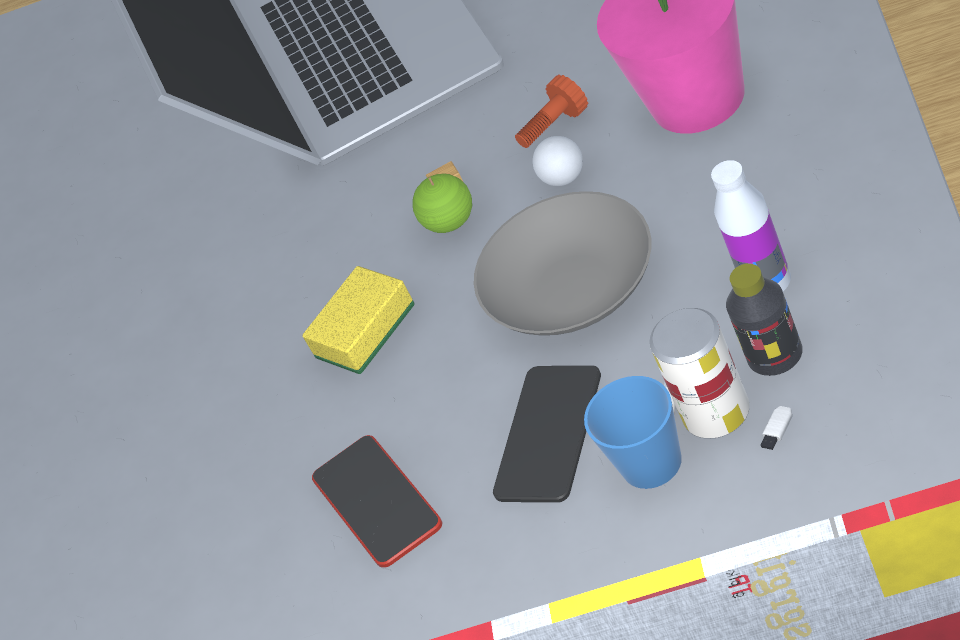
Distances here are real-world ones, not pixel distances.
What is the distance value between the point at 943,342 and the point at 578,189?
468mm

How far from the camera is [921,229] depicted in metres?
2.280

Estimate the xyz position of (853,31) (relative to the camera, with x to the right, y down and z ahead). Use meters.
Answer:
(0.399, -0.308, 2.491)

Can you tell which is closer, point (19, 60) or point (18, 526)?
point (18, 526)

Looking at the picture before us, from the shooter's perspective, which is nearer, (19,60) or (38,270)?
(38,270)

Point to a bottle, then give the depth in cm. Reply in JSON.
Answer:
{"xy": [762, 322], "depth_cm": 216.7}

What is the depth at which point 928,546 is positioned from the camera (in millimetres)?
1837

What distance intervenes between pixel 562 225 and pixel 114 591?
23.22 inches

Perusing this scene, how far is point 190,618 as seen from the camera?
7.442ft

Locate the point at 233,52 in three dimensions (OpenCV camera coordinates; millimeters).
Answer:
(-288, -312, 2723)

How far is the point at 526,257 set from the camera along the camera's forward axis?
2.418 meters

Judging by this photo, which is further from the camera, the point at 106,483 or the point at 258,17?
the point at 258,17

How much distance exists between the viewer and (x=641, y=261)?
7.693 feet

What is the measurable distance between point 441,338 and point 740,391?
1.191ft

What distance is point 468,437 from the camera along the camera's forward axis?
2300mm

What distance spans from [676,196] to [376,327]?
0.339m

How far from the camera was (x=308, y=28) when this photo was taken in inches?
109.65

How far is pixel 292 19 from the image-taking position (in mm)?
2805
